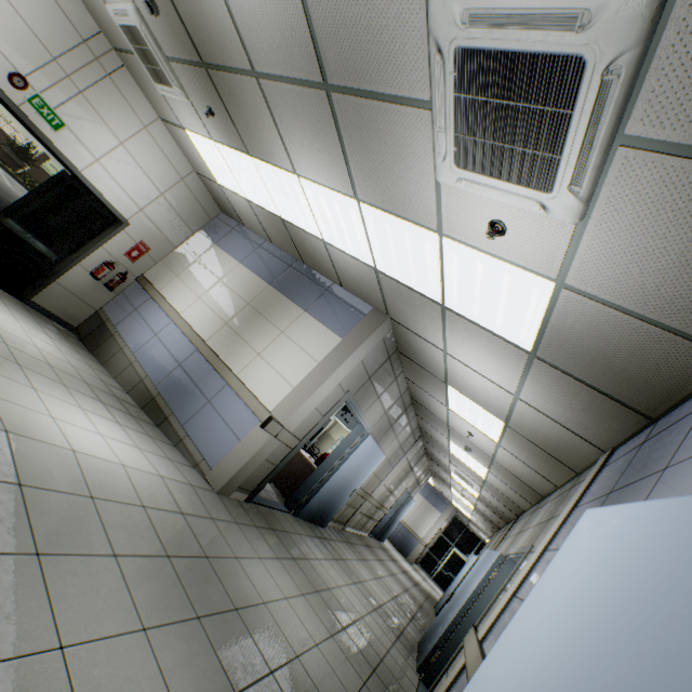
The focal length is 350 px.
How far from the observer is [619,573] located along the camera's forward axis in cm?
101

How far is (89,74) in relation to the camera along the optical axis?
5227mm

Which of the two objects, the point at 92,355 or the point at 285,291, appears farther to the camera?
the point at 92,355

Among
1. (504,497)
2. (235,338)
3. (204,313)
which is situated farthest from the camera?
(504,497)

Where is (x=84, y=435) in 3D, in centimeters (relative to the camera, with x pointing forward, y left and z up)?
(312, 236, -81)

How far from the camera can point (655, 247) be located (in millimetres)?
1774

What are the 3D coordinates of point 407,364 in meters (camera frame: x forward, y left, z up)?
(6.10, -1.08, -0.33)

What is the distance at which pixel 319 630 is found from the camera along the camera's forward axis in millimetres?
3594

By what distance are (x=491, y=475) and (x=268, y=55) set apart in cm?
784

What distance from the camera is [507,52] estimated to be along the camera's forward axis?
5.16 ft

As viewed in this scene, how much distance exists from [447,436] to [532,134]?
22.5 ft

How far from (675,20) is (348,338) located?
4.12m

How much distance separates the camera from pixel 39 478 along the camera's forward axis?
222cm

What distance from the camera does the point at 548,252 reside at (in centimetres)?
227

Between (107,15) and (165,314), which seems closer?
(107,15)

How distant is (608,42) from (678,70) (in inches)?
10.7

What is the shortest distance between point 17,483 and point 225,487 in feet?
8.48

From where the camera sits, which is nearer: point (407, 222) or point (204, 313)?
point (407, 222)

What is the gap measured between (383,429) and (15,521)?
6.25 m

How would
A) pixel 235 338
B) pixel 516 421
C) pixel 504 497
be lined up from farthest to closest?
pixel 504 497 > pixel 235 338 > pixel 516 421

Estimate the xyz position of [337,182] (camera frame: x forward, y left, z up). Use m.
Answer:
(3.46, 0.08, 1.64)

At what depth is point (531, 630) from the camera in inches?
49.0

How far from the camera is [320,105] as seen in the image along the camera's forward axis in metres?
2.82
